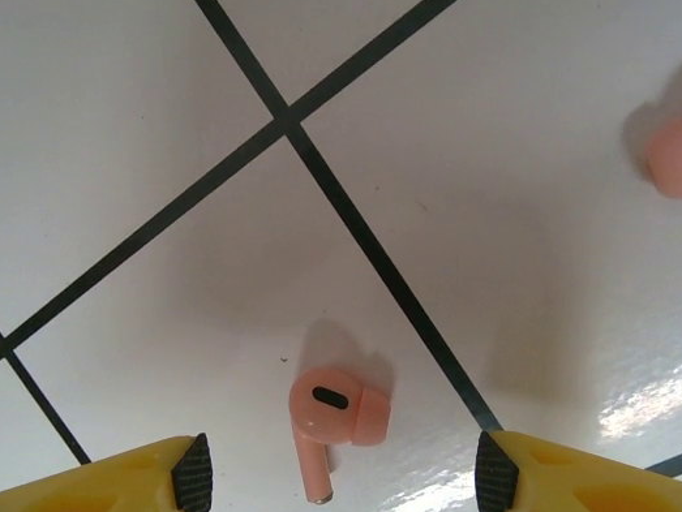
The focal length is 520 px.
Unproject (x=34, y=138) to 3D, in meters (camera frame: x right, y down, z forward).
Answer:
(-0.073, -0.028, 0.121)

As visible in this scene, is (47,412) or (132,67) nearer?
(132,67)

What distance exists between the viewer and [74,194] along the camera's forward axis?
0.397 feet

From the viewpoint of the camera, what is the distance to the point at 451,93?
98mm

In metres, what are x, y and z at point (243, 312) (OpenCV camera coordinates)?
(-0.022, 0.013, 0.116)

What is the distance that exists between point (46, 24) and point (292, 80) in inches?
2.35

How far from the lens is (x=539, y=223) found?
3.87 inches

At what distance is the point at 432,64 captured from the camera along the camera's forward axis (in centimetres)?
9.8

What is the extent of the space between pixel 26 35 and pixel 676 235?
142 millimetres

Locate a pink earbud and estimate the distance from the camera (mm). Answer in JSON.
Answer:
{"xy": [329, 420], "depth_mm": 103}

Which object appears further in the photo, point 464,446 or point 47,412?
point 47,412

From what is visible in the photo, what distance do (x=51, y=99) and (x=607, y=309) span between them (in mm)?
128

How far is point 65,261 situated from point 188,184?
0.131ft

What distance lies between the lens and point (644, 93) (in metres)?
0.09

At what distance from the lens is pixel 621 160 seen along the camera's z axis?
9.3 centimetres

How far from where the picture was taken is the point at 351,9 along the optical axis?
0.326ft

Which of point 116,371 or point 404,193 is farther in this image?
point 116,371

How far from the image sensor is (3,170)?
12.5 cm
